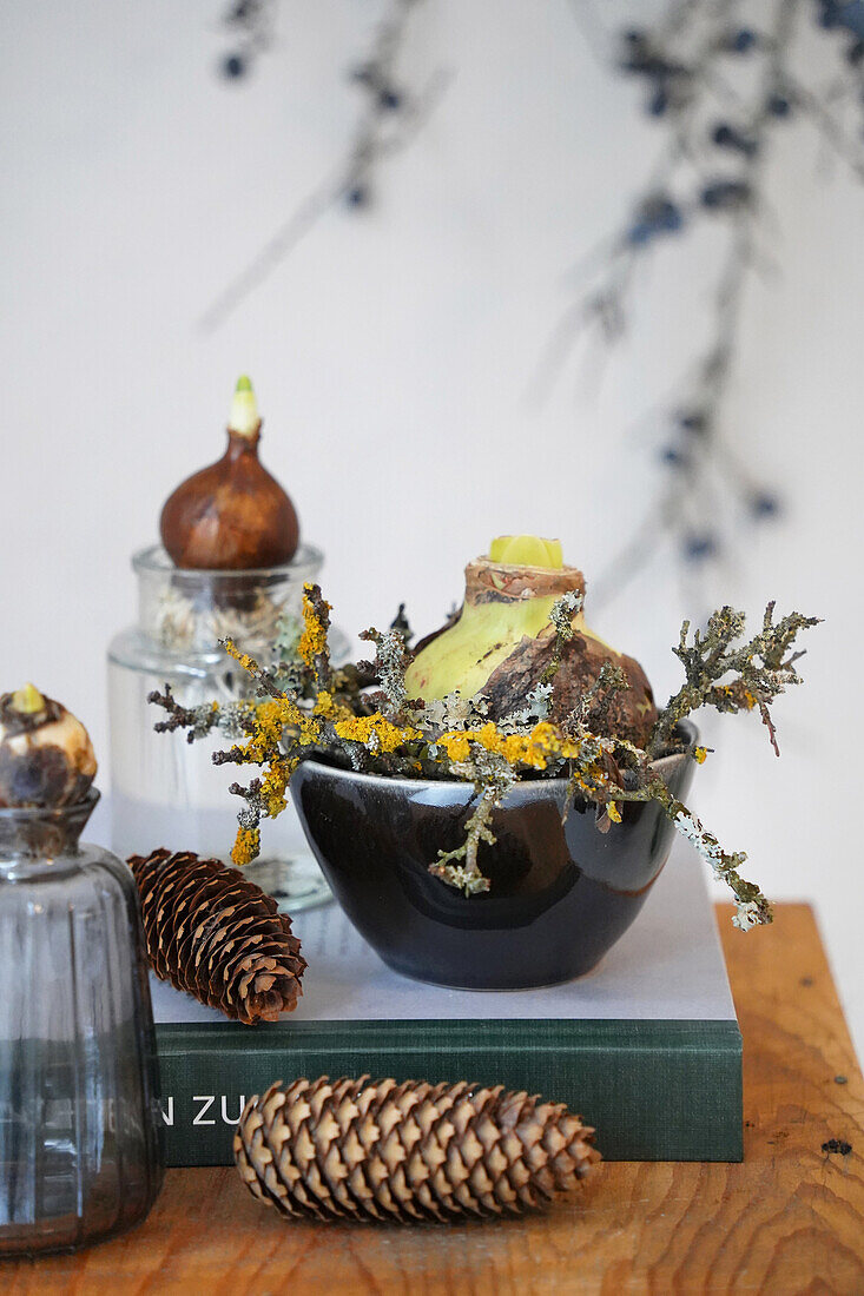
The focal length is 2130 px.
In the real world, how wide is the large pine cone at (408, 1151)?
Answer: About 43 mm
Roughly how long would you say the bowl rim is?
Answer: About 147 mm
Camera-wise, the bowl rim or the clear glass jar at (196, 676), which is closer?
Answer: The bowl rim
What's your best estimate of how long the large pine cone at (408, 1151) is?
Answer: About 111 mm
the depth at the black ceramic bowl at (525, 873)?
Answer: About 709 mm
